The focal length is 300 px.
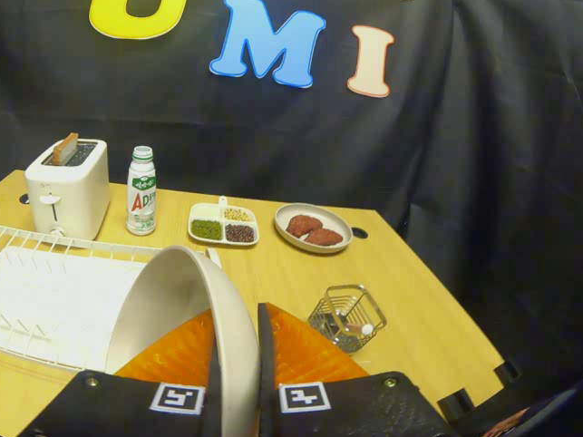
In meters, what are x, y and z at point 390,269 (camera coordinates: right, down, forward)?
(0.234, 0.140, 0.664)

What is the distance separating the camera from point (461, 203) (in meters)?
0.988

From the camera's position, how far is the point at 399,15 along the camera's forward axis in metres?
0.819

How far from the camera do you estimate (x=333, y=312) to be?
0.380 m

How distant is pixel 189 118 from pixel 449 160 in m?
0.947

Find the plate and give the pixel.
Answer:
(181, 305)

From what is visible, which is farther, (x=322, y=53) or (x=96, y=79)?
(x=322, y=53)

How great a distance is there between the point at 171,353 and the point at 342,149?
1009 millimetres

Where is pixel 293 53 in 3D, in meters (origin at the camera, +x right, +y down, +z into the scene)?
(0.024, -0.582, 0.788)

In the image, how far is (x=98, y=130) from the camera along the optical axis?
681 mm

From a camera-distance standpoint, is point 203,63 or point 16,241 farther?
point 203,63

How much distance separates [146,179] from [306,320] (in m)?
0.391

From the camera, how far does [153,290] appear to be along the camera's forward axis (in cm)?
20.5

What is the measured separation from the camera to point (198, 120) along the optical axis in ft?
2.616

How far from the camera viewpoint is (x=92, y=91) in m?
0.610

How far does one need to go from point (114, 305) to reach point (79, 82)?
691 millimetres

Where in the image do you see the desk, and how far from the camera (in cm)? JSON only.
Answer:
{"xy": [431, 334], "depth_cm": 47.3}

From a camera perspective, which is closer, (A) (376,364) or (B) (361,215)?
(A) (376,364)

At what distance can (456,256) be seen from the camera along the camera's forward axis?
3.303 feet
